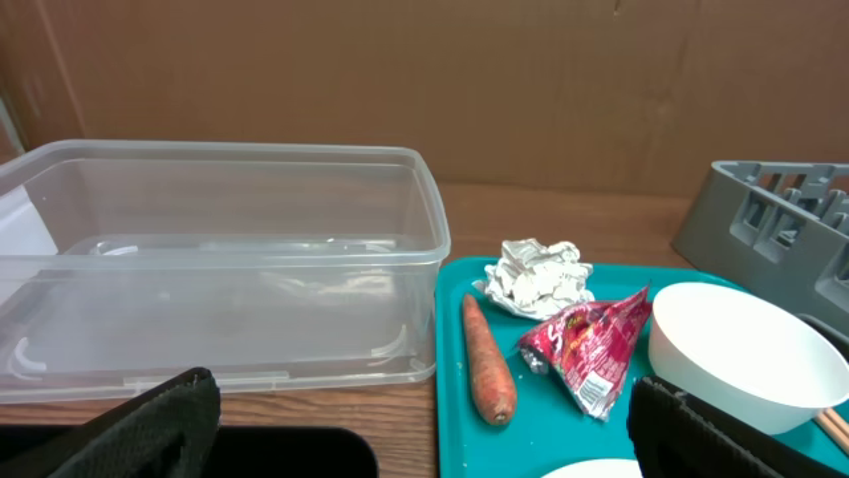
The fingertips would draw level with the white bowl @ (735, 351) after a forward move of 15.8cm.
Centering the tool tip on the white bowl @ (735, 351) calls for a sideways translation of 21.1cm right.
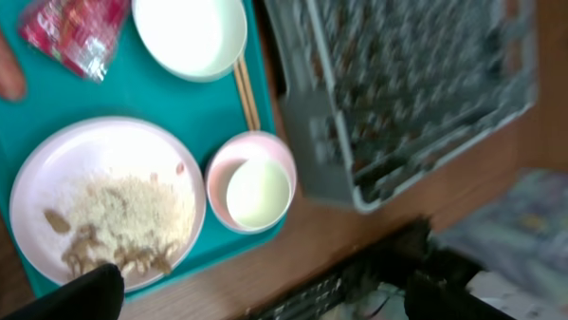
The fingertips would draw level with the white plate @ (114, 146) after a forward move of 23.2cm.
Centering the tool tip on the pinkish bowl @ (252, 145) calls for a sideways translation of 1.5cm left.
